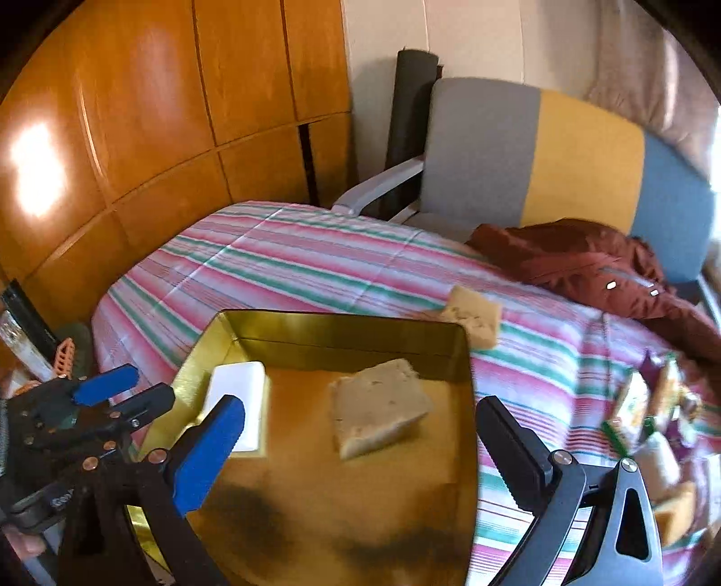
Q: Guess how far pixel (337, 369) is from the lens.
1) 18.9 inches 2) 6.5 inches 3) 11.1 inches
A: 3)
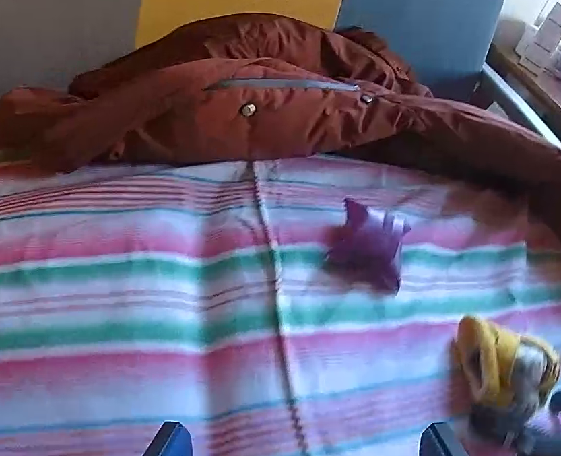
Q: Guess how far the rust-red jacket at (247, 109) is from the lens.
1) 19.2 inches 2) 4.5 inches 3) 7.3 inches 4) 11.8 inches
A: 4)
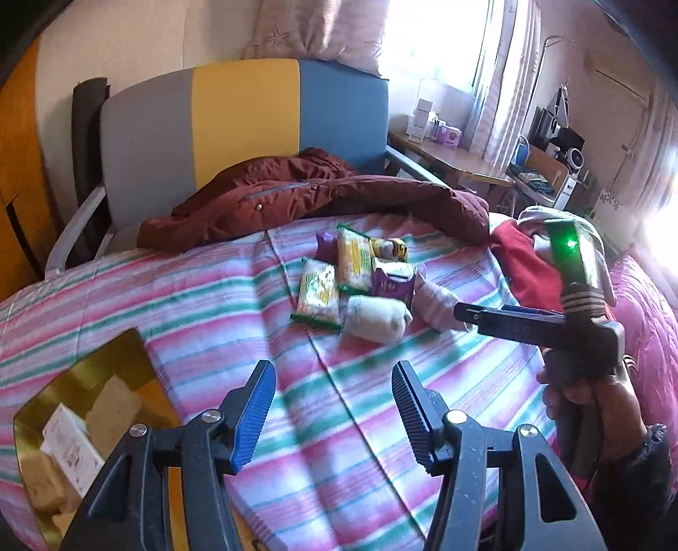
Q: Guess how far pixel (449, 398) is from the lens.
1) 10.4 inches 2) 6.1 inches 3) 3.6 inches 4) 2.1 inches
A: 1)
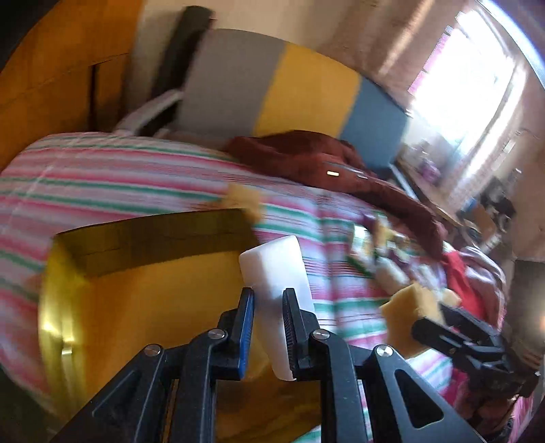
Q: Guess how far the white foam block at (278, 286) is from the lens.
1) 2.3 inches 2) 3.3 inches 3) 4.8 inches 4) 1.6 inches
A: 3)
